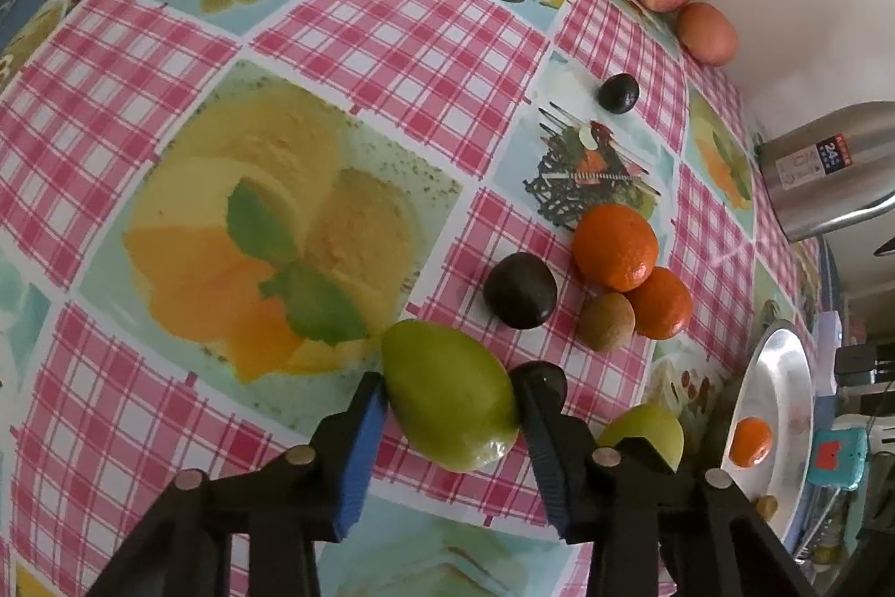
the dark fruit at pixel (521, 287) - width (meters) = 0.028
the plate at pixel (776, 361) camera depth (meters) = 0.239
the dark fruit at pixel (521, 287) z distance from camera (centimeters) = 13.6
